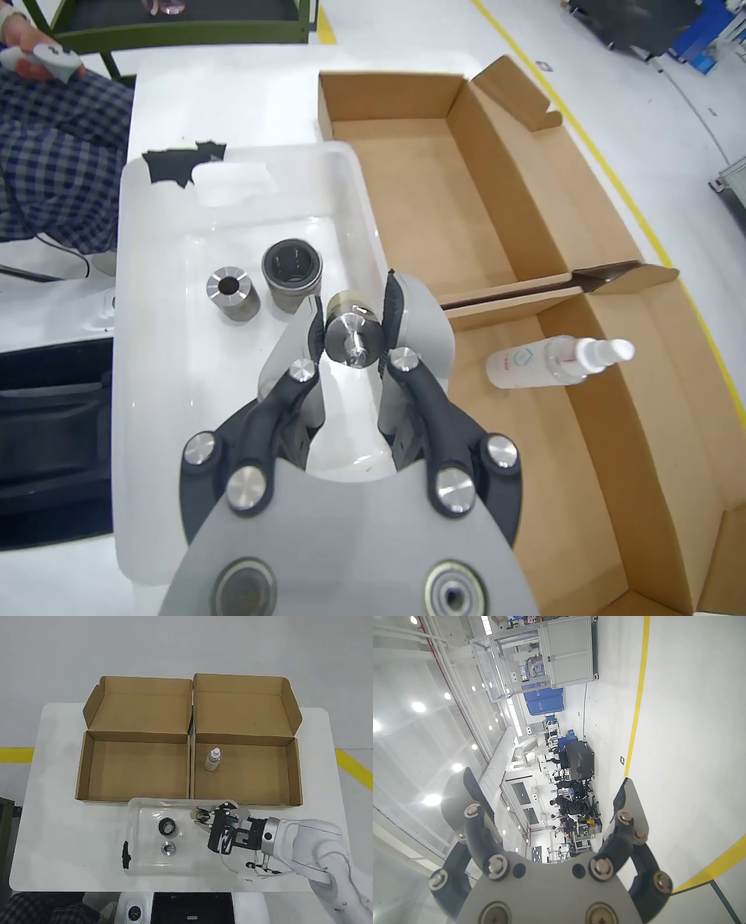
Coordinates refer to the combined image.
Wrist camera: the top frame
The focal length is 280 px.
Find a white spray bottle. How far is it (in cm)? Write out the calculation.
Location: (555, 362)
Opposite edges: (557, 335), (562, 385)
Size in the image = sqrt((562 - 557)^2 + (385 - 335)^2) = 50 px
Real size: about 4.0 cm
Distance = focal length * real size / size in the image = 280 * 4.0 / 50 = 22.4 cm
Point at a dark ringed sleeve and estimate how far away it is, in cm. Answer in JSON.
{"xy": [290, 272], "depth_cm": 26.9}
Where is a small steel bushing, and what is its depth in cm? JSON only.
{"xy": [233, 292], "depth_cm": 25.7}
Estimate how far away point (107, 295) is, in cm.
49.0
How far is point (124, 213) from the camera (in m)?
0.209
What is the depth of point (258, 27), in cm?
70.5
